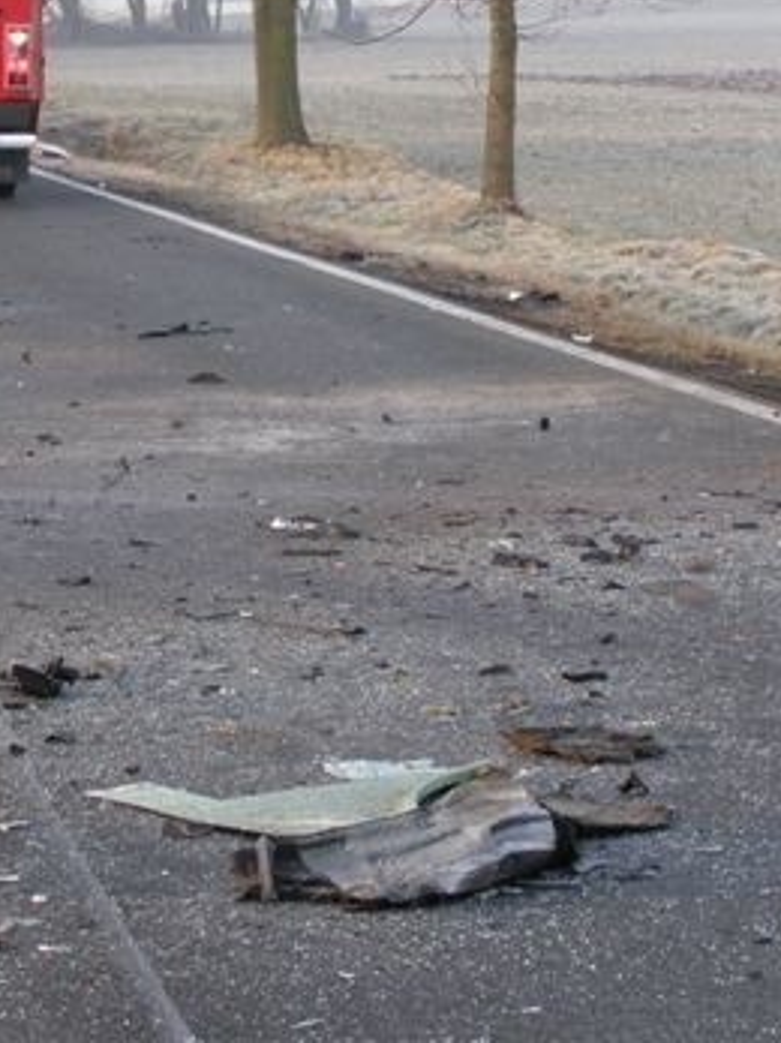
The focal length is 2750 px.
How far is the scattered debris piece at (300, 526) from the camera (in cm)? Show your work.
Endpoints: (269, 522), (325, 530)
Real size ≈ 18.2 cm
Apparent size = √((325 − 269)² + (530 − 522)²) = 57 px
Distance = focal length × real size ÷ apparent size = 2750 × 18.2 ÷ 57 = 878.1 cm
